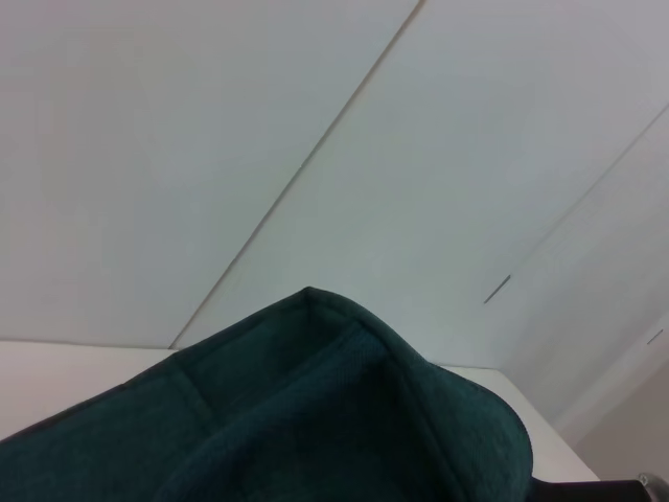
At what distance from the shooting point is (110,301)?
1.339 feet

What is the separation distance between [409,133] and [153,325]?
224 mm

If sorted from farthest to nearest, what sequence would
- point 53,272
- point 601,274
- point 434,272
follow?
point 601,274
point 434,272
point 53,272

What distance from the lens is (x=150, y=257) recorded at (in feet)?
1.308

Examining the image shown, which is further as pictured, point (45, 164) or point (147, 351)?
point (147, 351)

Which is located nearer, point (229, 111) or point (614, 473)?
point (229, 111)

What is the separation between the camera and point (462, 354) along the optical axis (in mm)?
800

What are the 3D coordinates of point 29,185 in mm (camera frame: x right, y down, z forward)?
(-149, -35, 323)

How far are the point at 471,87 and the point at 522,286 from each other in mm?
361

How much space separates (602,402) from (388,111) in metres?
1.291

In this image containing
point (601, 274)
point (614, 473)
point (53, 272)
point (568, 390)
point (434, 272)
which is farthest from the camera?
point (614, 473)

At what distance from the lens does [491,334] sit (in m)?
0.806

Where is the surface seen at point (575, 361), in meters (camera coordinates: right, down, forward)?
(0.426, 0.184, 1.104)

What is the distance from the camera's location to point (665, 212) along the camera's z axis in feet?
2.747

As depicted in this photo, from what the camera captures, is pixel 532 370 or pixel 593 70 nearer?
pixel 593 70

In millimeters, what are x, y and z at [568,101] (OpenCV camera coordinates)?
(198, -126, 529)

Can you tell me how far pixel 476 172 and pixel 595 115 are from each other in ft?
0.436

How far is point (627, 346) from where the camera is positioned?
1.241 meters

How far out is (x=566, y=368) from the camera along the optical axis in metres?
1.106

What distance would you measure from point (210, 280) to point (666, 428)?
4.923ft

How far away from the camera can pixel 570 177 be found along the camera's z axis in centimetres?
62.5

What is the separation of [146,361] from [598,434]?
149.8 centimetres

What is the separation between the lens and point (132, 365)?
17.36 inches
